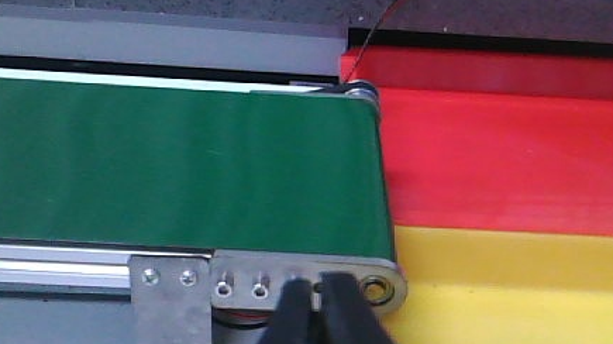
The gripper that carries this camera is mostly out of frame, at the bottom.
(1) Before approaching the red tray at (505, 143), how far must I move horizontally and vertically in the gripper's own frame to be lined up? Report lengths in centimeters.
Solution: right by 13.7 centimeters and down by 11.1 centimeters
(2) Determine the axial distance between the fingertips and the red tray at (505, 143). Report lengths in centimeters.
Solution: 38.7 centimeters
